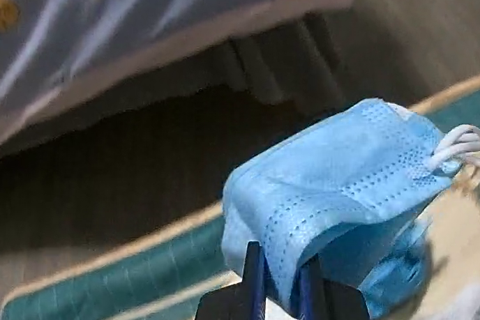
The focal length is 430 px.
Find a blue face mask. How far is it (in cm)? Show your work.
Location: (335, 189)
Edges: (291, 138), (395, 237)
Apparent size = sqrt((395 - 291)^2 + (237 - 138)^2) = 144 px
Physical size: about 4.5 cm
Distance from the camera = focal length * physical size / apparent size = 430 * 4.5 / 144 = 13.4 cm
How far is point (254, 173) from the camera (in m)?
0.132
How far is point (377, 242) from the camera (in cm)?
12.2
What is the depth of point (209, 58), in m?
0.532
